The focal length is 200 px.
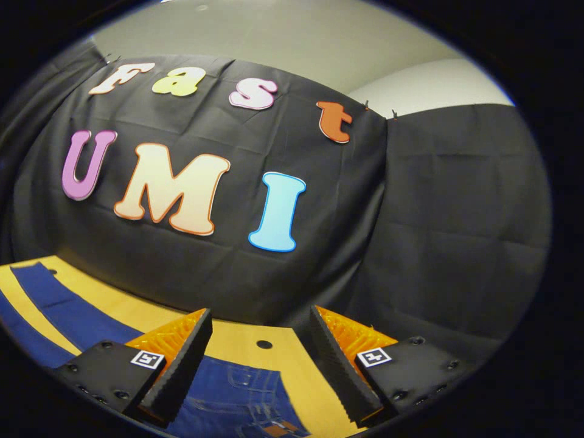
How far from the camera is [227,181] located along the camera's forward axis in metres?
0.72

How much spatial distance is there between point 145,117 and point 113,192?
42.2cm

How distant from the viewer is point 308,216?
0.85m

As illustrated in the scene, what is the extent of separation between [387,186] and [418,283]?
61.5 centimetres

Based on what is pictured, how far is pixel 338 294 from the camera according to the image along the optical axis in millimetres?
907

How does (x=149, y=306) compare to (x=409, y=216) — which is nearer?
(x=149, y=306)

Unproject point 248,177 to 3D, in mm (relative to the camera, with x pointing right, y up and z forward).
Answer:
(-172, 189, 759)

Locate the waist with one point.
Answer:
(238, 395)

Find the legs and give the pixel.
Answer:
[55,304]

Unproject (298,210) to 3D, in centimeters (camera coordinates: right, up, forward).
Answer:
(2.8, 4.2, 83.1)

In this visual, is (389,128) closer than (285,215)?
No

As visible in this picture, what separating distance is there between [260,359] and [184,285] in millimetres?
434

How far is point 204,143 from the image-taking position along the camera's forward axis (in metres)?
0.70

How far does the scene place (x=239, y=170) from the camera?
74.9cm

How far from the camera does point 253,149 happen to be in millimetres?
780

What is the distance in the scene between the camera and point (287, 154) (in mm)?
836

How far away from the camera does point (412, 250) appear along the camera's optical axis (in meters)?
0.77

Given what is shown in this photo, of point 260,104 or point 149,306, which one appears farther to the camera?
point 260,104

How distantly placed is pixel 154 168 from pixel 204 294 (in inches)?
24.20
